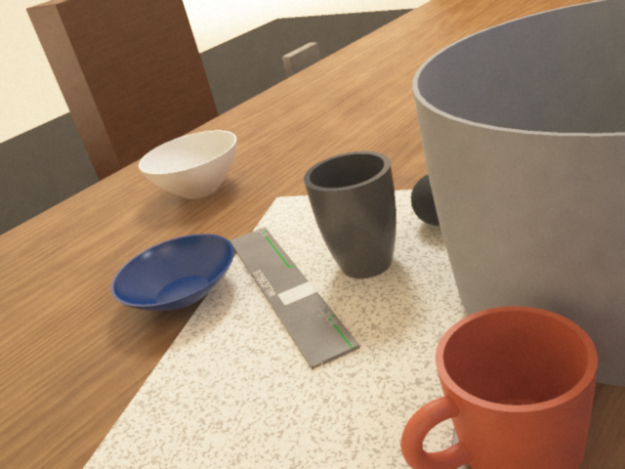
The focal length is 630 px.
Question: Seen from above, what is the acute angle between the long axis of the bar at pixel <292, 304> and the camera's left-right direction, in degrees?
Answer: 68

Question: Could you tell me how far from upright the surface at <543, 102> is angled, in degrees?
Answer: 4

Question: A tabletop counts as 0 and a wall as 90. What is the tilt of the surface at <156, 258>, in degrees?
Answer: 45

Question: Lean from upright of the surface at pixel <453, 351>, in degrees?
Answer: 4

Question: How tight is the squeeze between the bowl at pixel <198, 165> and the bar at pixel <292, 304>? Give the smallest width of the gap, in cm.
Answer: 9.9

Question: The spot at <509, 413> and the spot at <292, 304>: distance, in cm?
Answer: 22.0

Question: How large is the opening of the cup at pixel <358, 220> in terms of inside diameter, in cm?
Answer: 5.5

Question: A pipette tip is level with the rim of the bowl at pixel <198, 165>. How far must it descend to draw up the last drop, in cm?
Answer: 4.5

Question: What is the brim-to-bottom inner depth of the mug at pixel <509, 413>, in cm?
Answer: 5.5

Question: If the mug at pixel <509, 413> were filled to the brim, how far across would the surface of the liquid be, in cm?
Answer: 6.4

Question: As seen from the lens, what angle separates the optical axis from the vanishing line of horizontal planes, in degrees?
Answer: 29

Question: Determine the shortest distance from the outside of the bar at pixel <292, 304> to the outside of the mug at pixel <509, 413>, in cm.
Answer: 8.8

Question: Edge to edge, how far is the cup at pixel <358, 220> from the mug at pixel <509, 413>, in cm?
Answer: 13.3

